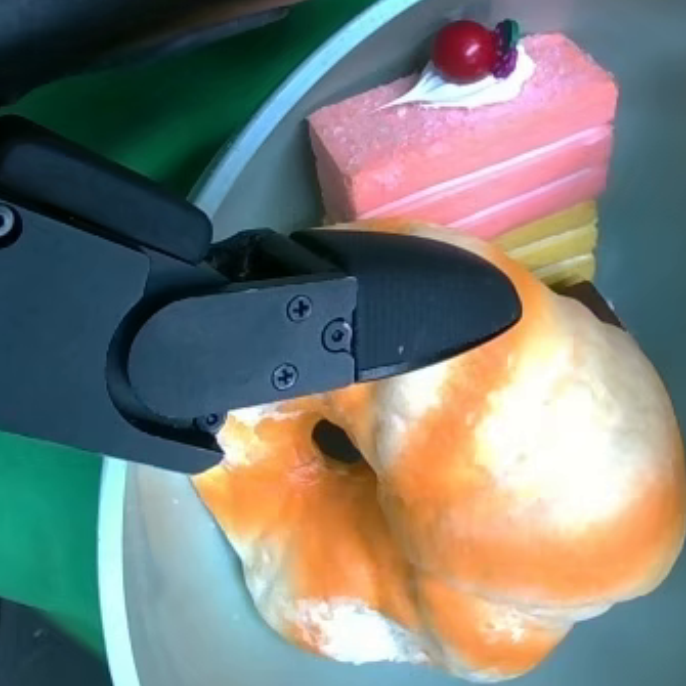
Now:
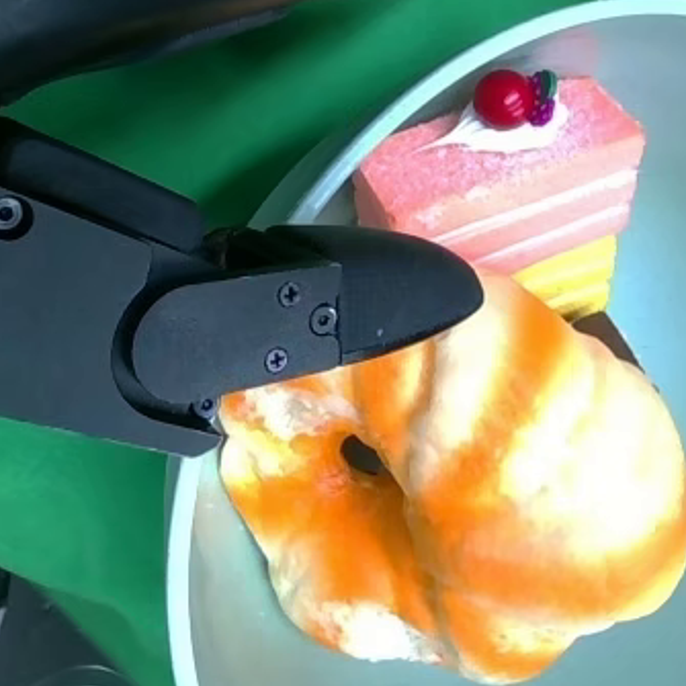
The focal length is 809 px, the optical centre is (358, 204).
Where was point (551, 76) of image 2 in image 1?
[514, 25]
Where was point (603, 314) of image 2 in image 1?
[588, 284]
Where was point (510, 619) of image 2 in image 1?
[496, 605]
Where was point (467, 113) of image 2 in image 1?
[427, 70]
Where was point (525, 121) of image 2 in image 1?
[487, 74]
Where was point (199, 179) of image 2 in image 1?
[155, 160]
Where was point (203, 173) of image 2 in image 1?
[159, 154]
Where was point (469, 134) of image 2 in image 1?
[430, 90]
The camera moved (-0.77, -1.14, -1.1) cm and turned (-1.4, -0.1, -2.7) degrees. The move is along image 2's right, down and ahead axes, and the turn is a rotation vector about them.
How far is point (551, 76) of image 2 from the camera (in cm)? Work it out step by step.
In image 1: (514, 25)
Lens distortion: small
Corrected for the turn = (514, 25) rotated by (1.4, 0.1, 2.7) degrees = (525, 12)
Parallax in y = 12 − 76 = -64 px
Pixels from centre = 12 − 204 = -192 px
Depth = (focal length × move down − pixels from centre × move ahead) ÷ parallax = (809 × (-1.14) − (-192) × (-1.1)) ÷ (-64) = (-922.26 − 211.2) ÷ (-64) = -1133.46 ÷ (-64) = 17.7 cm
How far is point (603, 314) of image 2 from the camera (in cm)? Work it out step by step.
In image 1: (588, 284)
Lens distortion: small
Corrected for the turn = (588, 284) rotated by (1.4, 0.1, 2.7) degrees = (585, 275)
Parallax in y = 275 − 314 = -39 px
Pixels from centre = 275 − 204 = 71 px
Depth = (focal length × move down − pixels from centre × move ahead) ÷ parallax = (809 × (-1.14) − 71 × (-1.1)) ÷ (-39) = (-922.26 − (-78.1)) ÷ (-39) = -844.16 ÷ (-39) = 21.6 cm
